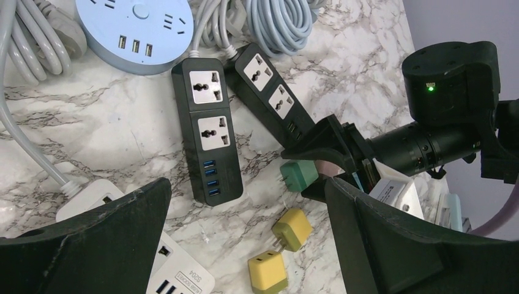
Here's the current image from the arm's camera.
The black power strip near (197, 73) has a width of 55 mm.
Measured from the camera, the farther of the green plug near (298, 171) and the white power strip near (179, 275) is the green plug.
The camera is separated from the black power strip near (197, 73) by 278 mm.
